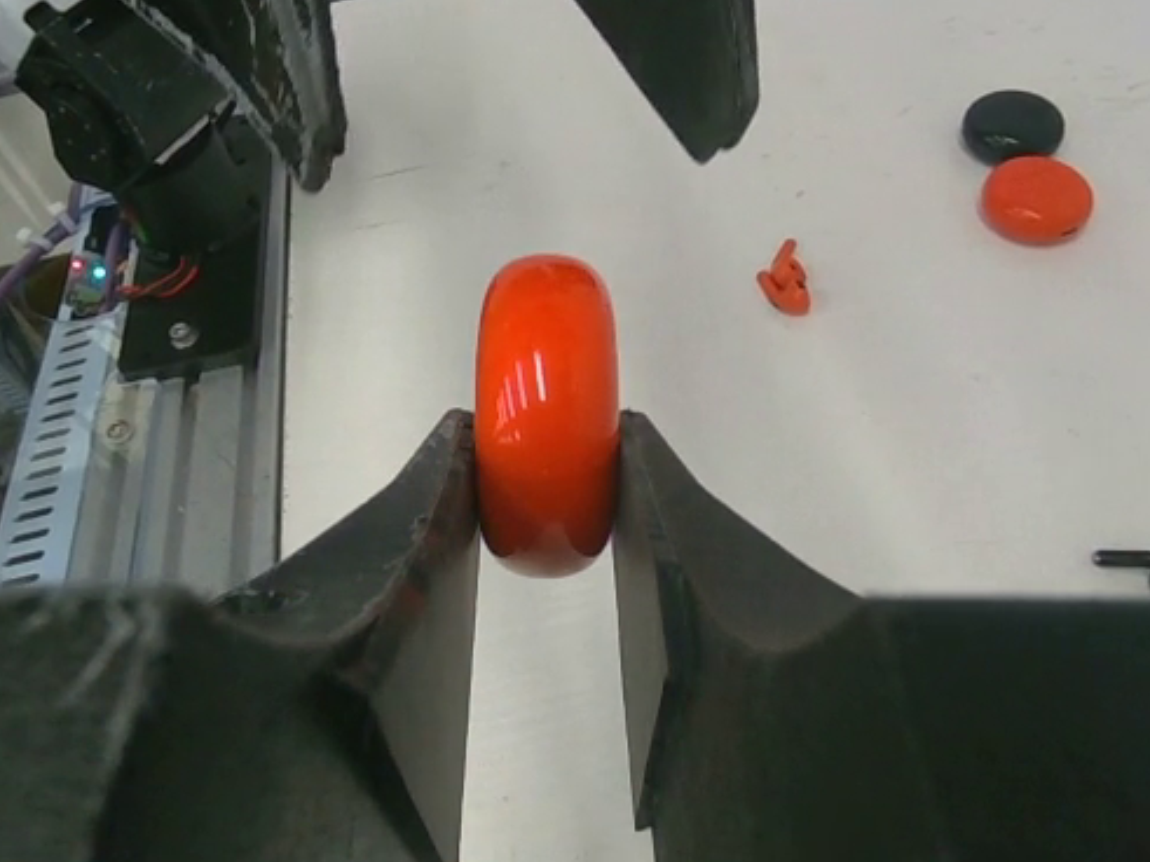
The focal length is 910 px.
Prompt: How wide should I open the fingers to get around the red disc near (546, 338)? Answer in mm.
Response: 19

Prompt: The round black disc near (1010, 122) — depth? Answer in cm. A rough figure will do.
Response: 46

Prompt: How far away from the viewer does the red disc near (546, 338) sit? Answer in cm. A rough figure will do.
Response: 12

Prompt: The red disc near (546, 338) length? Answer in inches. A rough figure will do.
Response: 2

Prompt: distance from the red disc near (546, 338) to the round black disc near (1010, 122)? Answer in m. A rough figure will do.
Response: 0.42

